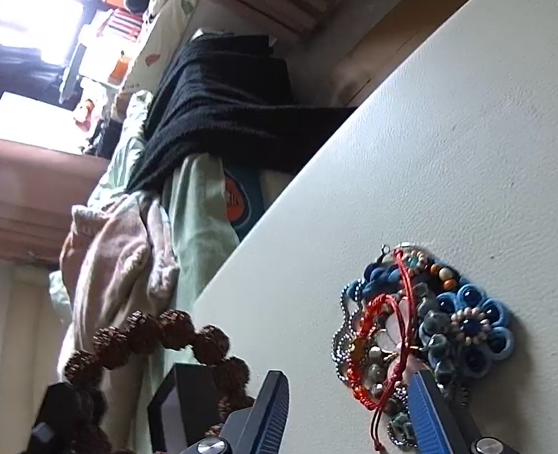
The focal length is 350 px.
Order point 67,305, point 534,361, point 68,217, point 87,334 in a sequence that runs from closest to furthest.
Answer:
point 534,361 → point 87,334 → point 67,305 → point 68,217

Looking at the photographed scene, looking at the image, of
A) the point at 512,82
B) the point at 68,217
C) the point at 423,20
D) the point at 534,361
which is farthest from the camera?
the point at 68,217

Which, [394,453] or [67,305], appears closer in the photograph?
[394,453]

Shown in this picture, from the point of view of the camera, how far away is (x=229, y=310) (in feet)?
1.031

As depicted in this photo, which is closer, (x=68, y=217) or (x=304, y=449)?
(x=304, y=449)

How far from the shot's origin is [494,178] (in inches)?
5.31

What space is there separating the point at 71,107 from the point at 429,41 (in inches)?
90.79

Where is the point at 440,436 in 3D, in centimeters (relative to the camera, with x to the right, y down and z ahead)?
(3.8, 5.1, 6.8)

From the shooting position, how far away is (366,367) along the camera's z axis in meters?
0.160

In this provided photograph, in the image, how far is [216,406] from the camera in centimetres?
23.7

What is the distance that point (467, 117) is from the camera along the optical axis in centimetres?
15.5

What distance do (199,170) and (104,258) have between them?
0.753 feet

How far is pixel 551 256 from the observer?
10.4cm

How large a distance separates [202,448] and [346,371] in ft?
0.397

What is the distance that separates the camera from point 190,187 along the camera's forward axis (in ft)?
1.951

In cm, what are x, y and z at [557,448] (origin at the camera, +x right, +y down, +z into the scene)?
(9.8, 7.6, 7.7)

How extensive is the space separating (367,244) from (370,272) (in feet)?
0.083

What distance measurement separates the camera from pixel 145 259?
536mm

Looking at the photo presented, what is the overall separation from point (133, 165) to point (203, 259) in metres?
0.710

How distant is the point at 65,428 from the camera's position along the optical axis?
10.1 centimetres

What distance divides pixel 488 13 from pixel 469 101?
69 millimetres

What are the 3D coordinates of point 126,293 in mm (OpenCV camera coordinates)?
(-249, 96, 524)

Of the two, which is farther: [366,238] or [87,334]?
[87,334]
